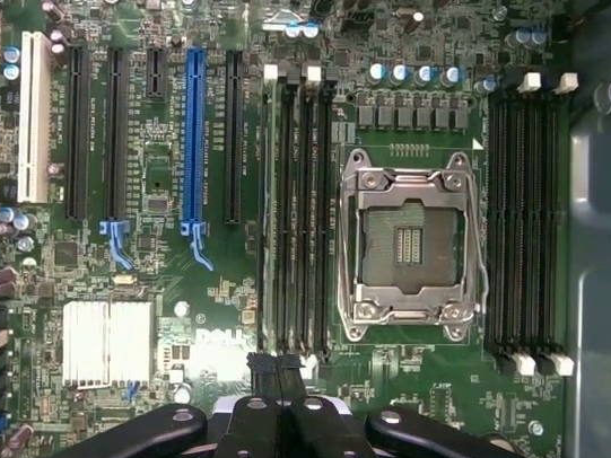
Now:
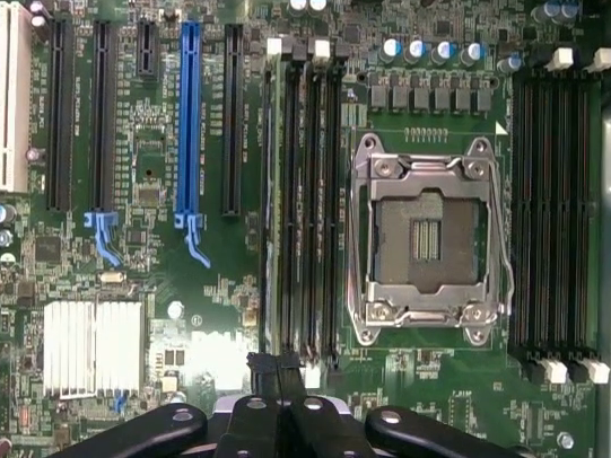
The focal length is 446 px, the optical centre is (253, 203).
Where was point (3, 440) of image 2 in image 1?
[26, 427]
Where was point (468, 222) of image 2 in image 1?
[447, 229]
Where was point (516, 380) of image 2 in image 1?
[491, 373]
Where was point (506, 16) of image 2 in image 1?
[482, 41]
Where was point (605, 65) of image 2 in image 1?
[570, 88]
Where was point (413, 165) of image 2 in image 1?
[397, 177]
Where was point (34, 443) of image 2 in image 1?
[53, 430]
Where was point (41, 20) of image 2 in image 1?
[60, 48]
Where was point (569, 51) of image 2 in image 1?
[537, 75]
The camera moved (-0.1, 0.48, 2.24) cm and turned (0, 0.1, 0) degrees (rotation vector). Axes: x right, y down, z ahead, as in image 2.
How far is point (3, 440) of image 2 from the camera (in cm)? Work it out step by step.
In image 1: (26, 427)
Lens distortion: small
Corrected for the turn = (26, 427) rotated by (0, -0.1, 0) degrees = (25, 427)
Parallax in x = 25 − 3 = 22 px
Pixels from centre = 25 − 253 = -228 px
Depth = (focal length × move right − pixels from centre × move ahead) ÷ parallax = (446 × (-0.1) − (-228) × 2.24) ÷ 22 = (-44.6 − (-510.72)) ÷ 22 = 466.12 ÷ 22 = 21.2 cm
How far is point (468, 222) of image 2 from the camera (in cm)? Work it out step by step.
In image 1: (447, 229)
Lens distortion: small
Corrected for the turn = (447, 229) rotated by (0, -0.1, 0) degrees = (446, 229)
Parallax in x = 446 − 468 = -22 px
Pixels from centre = 446 − 253 = 193 px
Depth = (focal length × move right − pixels from centre × move ahead) ÷ parallax = (446 × (-0.1) − 193 × 2.24) ÷ (-22) = (-44.6 − 432.32) ÷ (-22) = -476.92 ÷ (-22) = 21.7 cm
